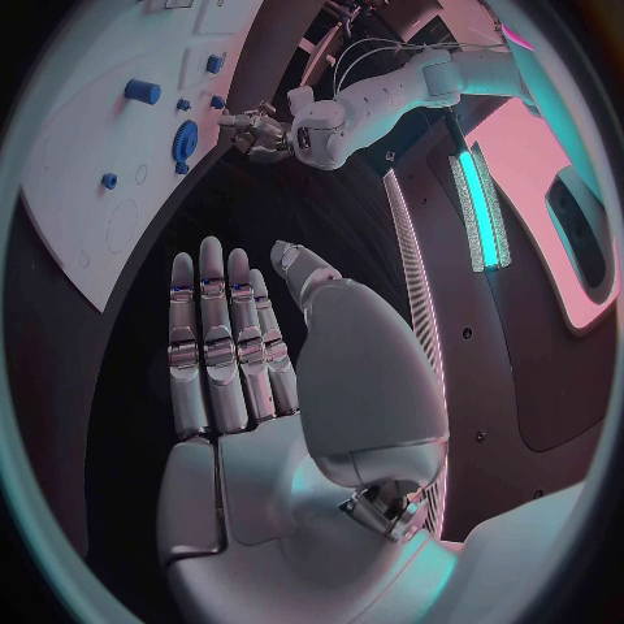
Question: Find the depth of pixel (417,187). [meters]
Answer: 1.85

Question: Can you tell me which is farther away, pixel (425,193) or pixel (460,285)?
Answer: pixel (425,193)

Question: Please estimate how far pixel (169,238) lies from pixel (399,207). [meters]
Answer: 2.56

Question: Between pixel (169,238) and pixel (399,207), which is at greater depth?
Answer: pixel (399,207)

